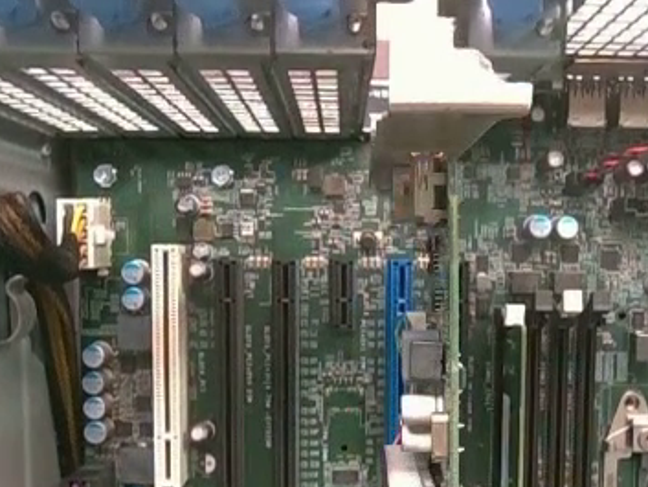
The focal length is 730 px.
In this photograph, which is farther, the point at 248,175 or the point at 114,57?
the point at 248,175

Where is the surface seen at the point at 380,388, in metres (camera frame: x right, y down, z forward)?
(0.021, 0.053, 0.261)

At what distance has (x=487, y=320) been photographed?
26.0 cm

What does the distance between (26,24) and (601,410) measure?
22.0 centimetres

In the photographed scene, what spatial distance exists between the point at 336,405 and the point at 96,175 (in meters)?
0.12

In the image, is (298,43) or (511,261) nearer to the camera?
(298,43)

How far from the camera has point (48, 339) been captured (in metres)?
0.25

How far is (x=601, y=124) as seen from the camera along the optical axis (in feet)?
0.81

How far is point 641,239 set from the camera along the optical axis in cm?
26.0

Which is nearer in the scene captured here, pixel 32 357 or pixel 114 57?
pixel 114 57

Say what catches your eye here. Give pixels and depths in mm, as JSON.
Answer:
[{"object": "motherboard", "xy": [303, 351], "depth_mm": 263}]

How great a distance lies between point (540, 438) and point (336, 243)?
10.3 centimetres

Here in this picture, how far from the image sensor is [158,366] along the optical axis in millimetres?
251

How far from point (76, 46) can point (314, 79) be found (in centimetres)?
5.5

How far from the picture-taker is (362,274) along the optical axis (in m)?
0.26

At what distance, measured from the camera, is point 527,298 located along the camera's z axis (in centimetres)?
25.5

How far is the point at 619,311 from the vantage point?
259 millimetres

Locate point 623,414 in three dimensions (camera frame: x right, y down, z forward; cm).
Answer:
(11.1, 6.3, 25.7)
